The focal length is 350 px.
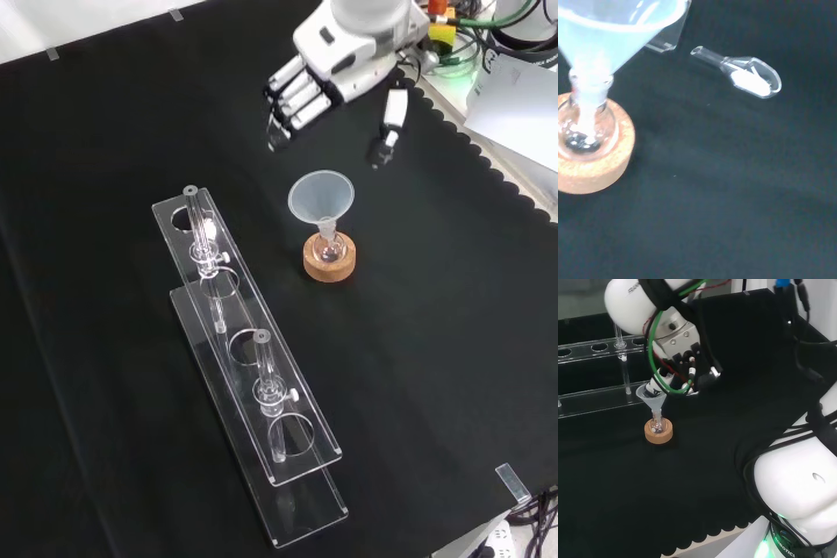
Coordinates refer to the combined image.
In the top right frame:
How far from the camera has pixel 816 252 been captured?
32.3 cm

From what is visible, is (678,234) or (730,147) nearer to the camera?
(678,234)

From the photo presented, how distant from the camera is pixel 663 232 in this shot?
28.6 cm

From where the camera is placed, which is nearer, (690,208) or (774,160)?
(690,208)

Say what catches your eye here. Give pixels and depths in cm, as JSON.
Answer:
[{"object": "weighing funnel", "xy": [747, 74], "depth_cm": 40.2}]

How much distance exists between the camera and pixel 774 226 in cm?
32.3

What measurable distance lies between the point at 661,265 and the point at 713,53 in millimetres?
247

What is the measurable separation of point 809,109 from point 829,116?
26 mm

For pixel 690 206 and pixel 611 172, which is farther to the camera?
pixel 690 206

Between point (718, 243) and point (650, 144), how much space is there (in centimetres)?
10.6

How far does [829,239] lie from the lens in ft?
1.100

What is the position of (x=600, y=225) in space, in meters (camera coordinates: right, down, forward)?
(-0.074, 0.066, 0.273)

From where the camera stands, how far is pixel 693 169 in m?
0.327

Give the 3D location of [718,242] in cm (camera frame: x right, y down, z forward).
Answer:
(1.8, 8.6, 29.7)

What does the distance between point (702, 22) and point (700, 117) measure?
14.5 cm

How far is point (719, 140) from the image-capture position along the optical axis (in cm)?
35.3

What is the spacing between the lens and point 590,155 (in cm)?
25.8

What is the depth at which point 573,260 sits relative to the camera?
0.255 meters
